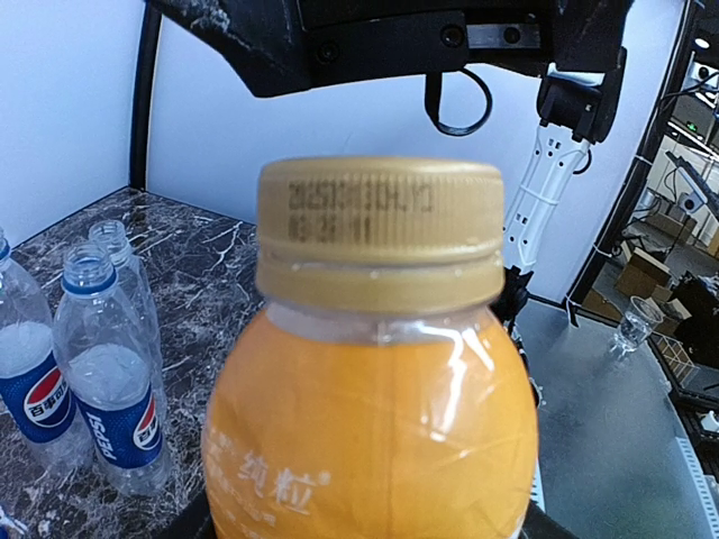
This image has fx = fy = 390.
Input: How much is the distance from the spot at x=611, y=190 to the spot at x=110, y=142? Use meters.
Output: Around 1.026 m.
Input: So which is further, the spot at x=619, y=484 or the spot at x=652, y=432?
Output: I think the spot at x=652, y=432.
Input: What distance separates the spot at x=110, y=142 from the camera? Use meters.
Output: Estimated at 0.680 m.
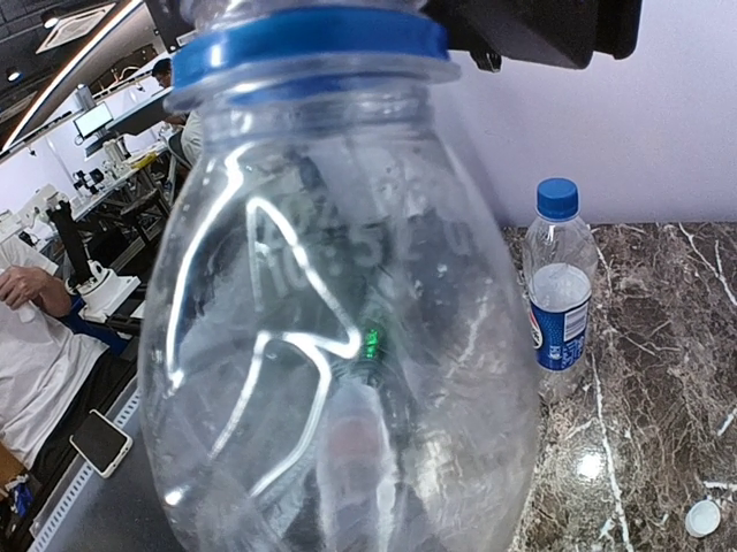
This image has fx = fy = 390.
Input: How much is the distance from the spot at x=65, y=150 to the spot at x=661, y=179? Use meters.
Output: Around 3.649 m.
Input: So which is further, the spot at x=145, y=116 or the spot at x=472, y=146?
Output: I think the spot at x=145, y=116.
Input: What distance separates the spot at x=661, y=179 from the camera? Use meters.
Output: Estimated at 0.482 m.
